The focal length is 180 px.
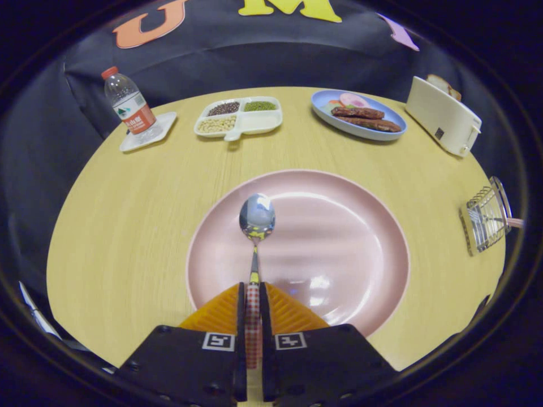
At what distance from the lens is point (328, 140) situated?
273 mm

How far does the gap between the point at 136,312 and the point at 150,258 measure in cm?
8.3

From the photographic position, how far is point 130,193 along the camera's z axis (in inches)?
8.66

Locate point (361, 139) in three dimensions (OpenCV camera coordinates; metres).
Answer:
(0.164, -0.129, 0.278)

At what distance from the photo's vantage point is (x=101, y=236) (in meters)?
0.175

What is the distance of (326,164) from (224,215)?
15.9cm

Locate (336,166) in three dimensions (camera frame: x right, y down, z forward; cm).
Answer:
(9.1, -5.9, 23.7)

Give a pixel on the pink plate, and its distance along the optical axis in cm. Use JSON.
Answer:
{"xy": [338, 249], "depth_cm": 16.4}

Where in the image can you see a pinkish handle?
(513, 223)

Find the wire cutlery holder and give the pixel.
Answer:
(486, 217)

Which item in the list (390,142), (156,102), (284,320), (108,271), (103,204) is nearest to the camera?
(284,320)

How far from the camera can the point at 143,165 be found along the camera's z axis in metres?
0.256

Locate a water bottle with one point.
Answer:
(129, 104)

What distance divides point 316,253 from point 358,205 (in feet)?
0.243

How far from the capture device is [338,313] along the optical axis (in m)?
0.126

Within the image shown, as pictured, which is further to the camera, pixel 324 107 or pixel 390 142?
pixel 324 107

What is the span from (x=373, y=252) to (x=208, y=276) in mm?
160

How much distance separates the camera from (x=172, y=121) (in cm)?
31.9

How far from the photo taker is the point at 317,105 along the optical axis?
1.029 ft

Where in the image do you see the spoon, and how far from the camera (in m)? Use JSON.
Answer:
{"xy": [255, 226], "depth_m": 0.174}

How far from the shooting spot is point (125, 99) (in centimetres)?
19.2

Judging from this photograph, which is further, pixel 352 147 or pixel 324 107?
pixel 324 107

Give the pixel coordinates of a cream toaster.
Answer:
(443, 116)
